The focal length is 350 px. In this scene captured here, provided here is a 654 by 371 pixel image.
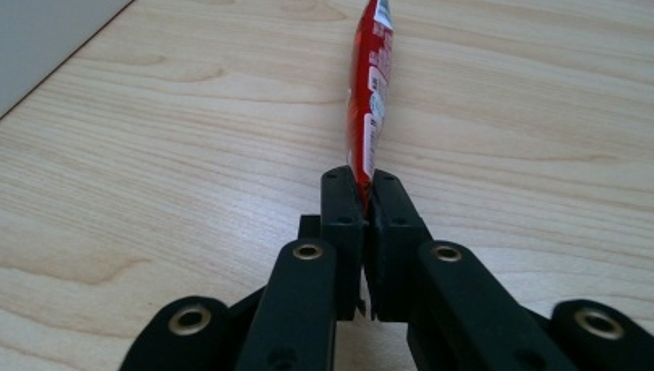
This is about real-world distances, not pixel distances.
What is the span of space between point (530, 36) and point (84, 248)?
0.231 meters

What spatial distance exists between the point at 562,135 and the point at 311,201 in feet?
0.374

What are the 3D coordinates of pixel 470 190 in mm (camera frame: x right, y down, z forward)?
(56, 2, 138)

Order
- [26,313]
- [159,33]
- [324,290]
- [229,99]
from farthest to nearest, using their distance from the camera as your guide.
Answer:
[159,33] → [229,99] → [26,313] → [324,290]

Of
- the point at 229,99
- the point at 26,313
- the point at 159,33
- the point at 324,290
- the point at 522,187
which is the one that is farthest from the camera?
the point at 159,33

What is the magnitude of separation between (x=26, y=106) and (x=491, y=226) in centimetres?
20.8

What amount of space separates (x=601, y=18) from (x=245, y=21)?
0.659 ft

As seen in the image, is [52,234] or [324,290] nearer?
[324,290]

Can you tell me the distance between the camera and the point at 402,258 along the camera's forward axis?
3.11 inches

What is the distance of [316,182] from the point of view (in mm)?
139

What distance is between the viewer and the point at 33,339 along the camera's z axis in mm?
108

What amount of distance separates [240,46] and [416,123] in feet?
0.329

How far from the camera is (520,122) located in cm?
15.6

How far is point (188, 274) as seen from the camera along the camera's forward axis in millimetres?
119

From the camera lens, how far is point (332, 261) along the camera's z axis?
0.071 metres

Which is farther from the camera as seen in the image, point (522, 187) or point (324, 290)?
point (522, 187)

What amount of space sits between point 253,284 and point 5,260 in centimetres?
8.8

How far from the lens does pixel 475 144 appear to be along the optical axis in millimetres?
150

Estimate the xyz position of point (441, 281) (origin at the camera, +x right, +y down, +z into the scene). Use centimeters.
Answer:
(2.1, 1.8, 6.4)

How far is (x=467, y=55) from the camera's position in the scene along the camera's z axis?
180 millimetres

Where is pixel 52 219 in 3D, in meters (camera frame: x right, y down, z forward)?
(-0.102, 0.013, 0.130)

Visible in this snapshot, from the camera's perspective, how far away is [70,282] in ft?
0.386

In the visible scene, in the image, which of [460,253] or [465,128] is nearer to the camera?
[460,253]
